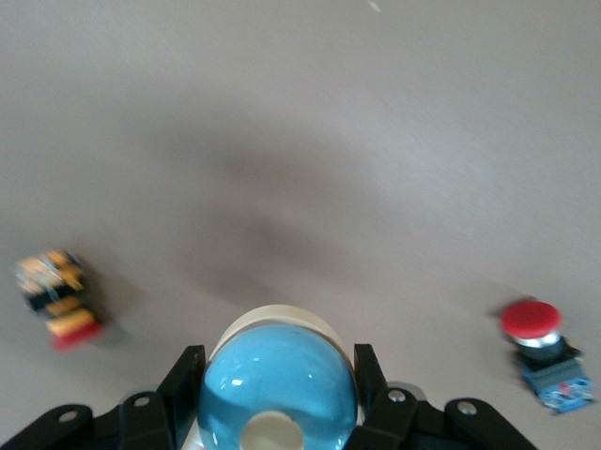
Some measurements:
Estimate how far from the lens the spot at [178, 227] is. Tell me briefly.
About 29.5cm from the camera.
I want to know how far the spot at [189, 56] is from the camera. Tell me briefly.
26.8cm from the camera.
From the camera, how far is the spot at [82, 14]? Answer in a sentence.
The depth is 27.0cm.
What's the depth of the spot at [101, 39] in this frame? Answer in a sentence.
I'd say 27.2cm.
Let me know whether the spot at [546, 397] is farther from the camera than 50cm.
Nope
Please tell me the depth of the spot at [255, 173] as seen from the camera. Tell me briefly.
Around 28.1cm.
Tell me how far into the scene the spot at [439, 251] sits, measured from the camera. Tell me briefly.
27.9cm.
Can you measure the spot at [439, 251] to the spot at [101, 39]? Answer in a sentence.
It's about 30.3cm.
